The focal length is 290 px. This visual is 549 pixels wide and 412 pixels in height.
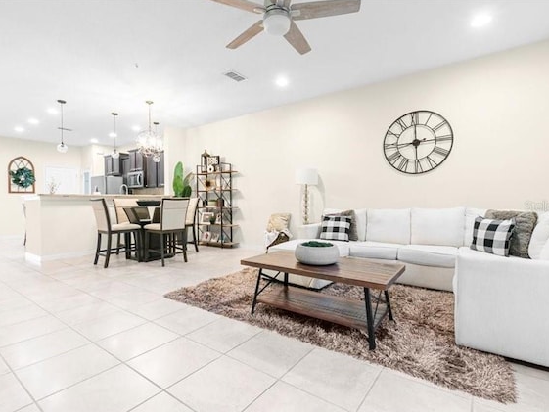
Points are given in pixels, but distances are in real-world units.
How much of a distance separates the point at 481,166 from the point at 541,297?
247 cm

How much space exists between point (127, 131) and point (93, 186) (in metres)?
2.16

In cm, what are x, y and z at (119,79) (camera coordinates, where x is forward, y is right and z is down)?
(411, -223, -182)

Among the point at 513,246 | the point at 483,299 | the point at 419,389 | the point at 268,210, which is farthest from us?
the point at 268,210

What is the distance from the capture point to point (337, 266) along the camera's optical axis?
2297mm

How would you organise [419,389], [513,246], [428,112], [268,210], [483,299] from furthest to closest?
[268,210] → [428,112] → [513,246] → [483,299] → [419,389]

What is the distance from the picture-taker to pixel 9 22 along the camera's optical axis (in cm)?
277

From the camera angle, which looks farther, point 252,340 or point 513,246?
point 513,246

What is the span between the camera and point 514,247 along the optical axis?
2745 millimetres

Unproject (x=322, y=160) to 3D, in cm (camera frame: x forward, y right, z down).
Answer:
(490, 82, -79)

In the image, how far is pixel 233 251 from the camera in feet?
18.2

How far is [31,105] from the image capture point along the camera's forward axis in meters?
5.21

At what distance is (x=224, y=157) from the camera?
247 inches

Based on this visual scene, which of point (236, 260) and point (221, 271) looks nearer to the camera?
point (221, 271)

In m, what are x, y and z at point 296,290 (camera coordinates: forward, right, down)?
(2.72, 0.20, 0.80)

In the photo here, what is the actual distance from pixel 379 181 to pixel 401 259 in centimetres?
146

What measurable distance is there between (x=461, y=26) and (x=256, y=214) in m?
4.16

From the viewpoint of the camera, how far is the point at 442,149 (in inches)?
152

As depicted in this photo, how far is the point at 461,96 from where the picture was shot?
3717 millimetres

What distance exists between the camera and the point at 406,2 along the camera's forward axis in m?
2.57

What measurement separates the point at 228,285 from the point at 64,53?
11.0ft

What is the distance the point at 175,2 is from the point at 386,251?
3.30 meters

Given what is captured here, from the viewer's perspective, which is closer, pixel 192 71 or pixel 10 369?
pixel 10 369
